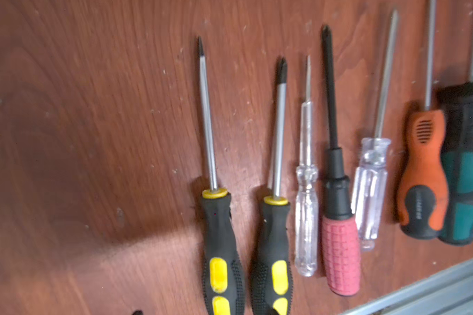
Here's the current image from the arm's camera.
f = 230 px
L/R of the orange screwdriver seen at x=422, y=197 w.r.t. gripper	right
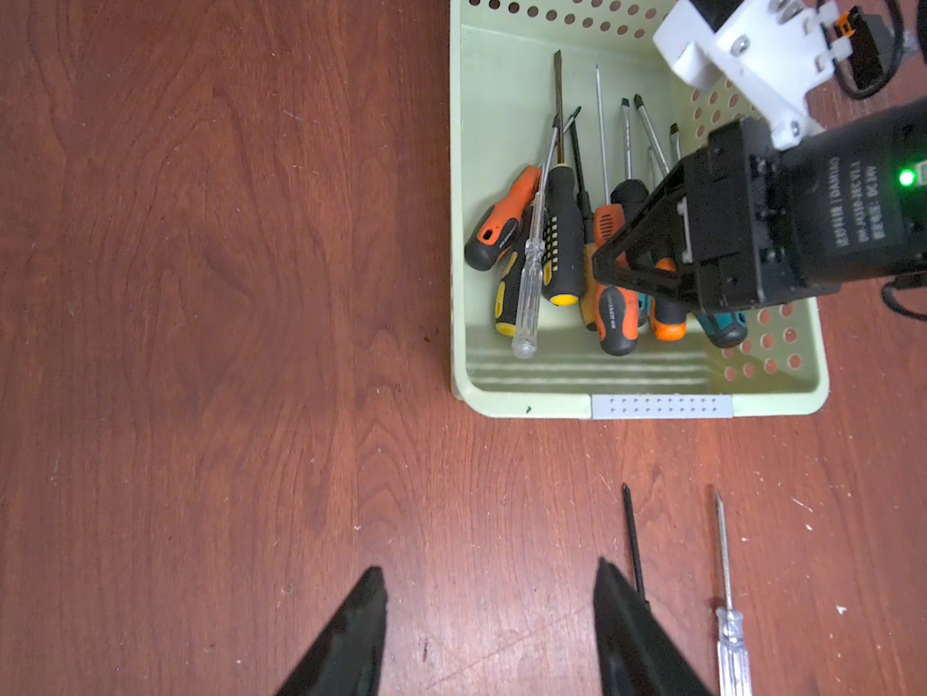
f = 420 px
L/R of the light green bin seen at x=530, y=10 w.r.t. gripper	right
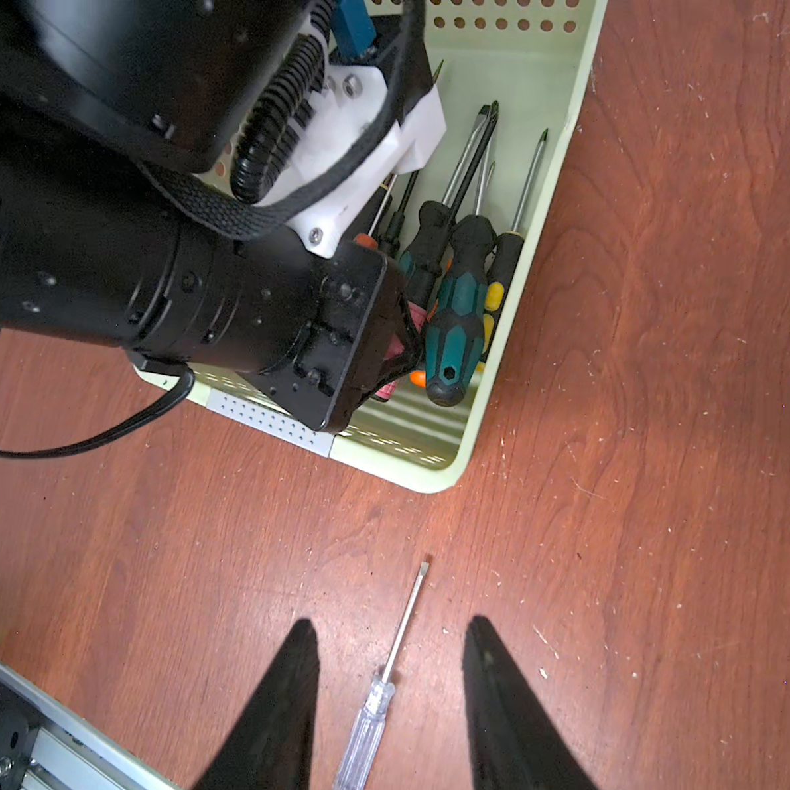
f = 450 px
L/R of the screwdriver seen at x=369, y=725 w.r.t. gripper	left
